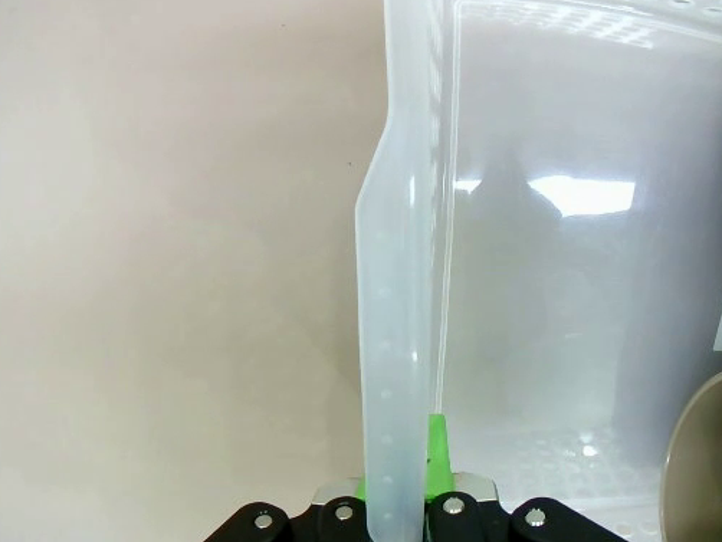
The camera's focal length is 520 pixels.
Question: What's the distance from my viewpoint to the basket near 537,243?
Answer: 18.1 centimetres.

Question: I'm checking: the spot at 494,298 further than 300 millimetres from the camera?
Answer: No.

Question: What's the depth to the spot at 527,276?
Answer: 18.5 centimetres.

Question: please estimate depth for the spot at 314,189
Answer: 18.1 centimetres.

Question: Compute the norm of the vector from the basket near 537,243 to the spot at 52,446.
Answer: 27.9 centimetres.

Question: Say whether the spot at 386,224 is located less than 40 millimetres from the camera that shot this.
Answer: No.

